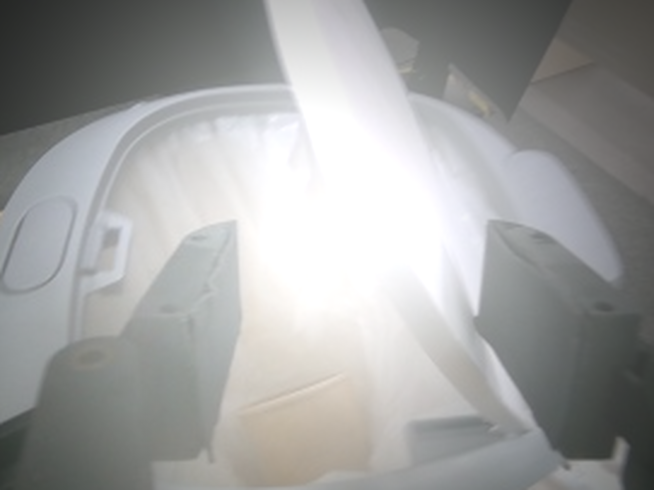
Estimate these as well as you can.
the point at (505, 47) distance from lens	1.254 m
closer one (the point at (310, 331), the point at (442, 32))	The point at (310, 331)
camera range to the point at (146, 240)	0.240 m
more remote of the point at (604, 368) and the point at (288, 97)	The point at (288, 97)
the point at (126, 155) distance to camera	0.219 m
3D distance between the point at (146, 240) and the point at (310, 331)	0.110 m
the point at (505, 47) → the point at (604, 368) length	1.338 m
